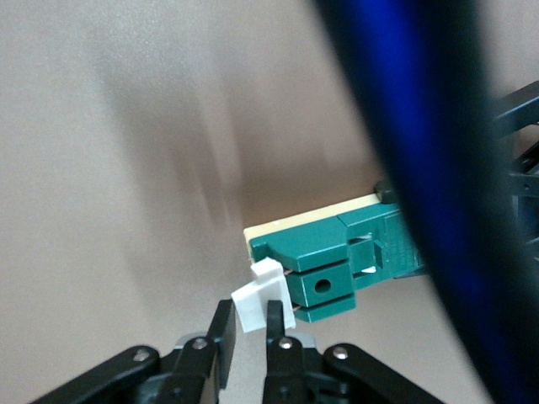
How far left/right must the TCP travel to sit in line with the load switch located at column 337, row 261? right 4.4 cm
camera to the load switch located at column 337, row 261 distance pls around 16.4 cm
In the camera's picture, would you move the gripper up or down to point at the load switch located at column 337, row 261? up
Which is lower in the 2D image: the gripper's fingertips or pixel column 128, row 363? pixel column 128, row 363
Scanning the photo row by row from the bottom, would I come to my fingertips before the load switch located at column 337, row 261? yes
